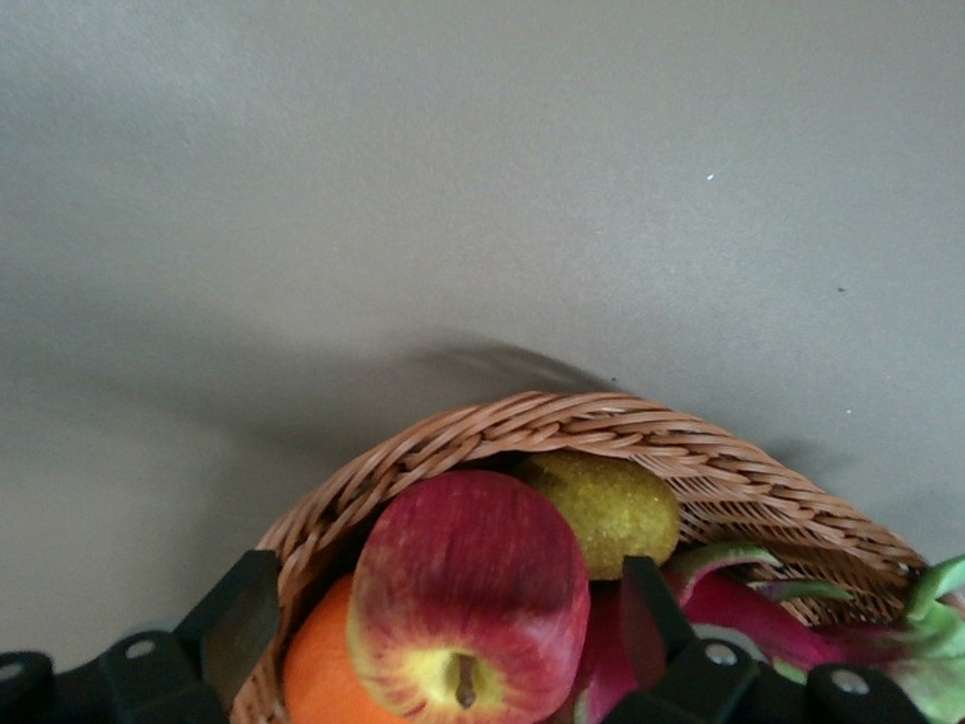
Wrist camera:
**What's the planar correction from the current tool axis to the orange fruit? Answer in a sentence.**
To face the orange fruit head-on, the hand should translate 4.3 cm left and 4.5 cm down.

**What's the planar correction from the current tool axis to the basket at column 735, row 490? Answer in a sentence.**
To face the basket head-on, the hand should translate 10.3 cm right and 1.2 cm up.

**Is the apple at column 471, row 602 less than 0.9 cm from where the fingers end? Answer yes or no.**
No

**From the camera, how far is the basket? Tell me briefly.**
The scene depth at the basket is 21.7 cm.

